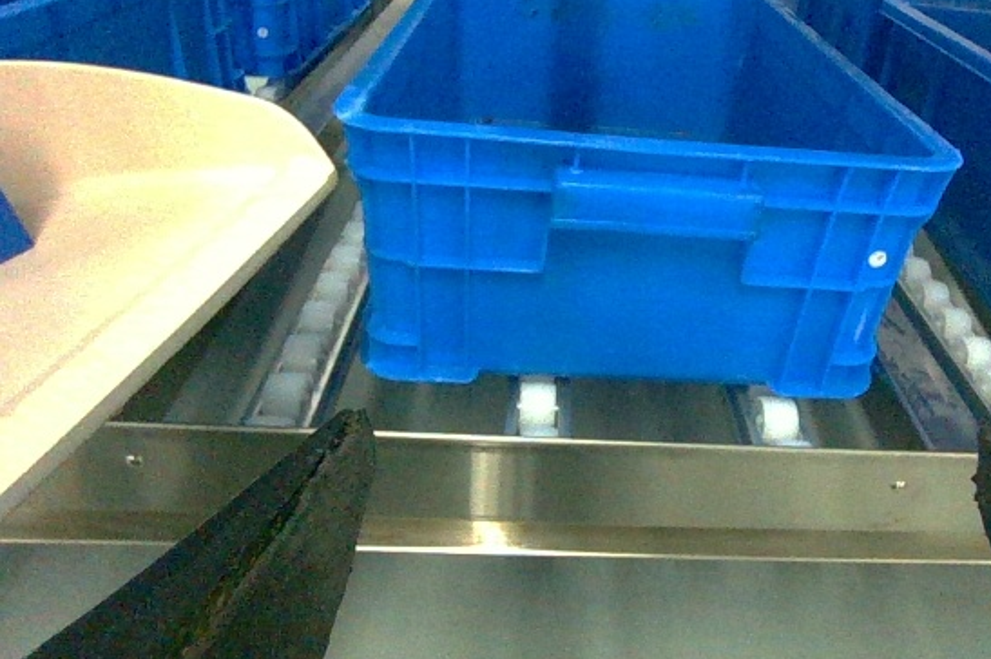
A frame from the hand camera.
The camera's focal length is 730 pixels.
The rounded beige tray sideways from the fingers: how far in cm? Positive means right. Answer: -19.6
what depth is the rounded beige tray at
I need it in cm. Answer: 30.4
